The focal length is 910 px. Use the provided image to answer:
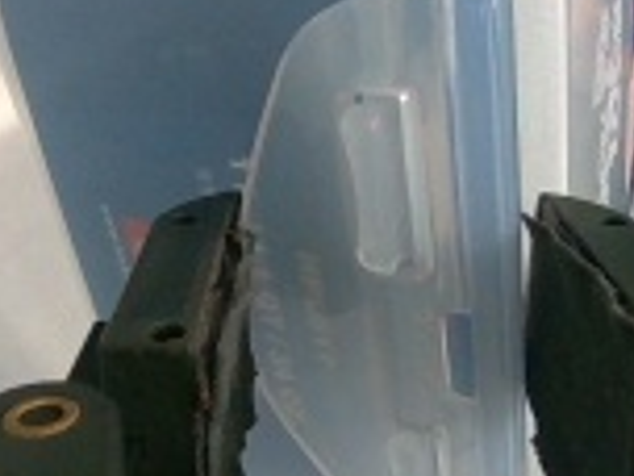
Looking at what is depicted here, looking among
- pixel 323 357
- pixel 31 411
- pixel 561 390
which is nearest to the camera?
pixel 31 411

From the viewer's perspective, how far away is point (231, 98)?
0.354ft

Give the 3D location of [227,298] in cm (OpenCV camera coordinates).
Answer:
(-0.9, 0.6, 8.9)

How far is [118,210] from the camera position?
0.133 metres

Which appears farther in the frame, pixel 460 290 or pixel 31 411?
pixel 460 290

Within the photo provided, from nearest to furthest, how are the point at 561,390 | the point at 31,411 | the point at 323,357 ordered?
the point at 31,411 < the point at 561,390 < the point at 323,357

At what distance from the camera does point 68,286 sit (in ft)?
0.532

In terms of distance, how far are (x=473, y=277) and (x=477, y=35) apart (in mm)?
25

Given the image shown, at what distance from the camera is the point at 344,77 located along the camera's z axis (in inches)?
3.68

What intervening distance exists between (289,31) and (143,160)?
3.4cm

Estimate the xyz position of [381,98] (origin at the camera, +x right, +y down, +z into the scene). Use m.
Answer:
(0.007, -0.014, 0.092)

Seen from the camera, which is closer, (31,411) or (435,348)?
(31,411)

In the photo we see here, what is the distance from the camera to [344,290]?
0.104 meters

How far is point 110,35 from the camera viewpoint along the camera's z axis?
11.0 cm

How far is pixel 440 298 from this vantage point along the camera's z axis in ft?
0.322

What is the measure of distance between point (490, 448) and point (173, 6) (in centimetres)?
6.2

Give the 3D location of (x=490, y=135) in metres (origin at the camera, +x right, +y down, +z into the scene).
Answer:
(0.018, -0.010, 0.093)

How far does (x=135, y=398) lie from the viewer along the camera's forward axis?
0.075m

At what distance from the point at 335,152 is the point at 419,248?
14 millimetres

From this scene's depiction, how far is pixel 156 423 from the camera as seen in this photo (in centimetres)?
7.5

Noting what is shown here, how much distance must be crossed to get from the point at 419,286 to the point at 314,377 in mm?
25

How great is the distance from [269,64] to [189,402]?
0.043m
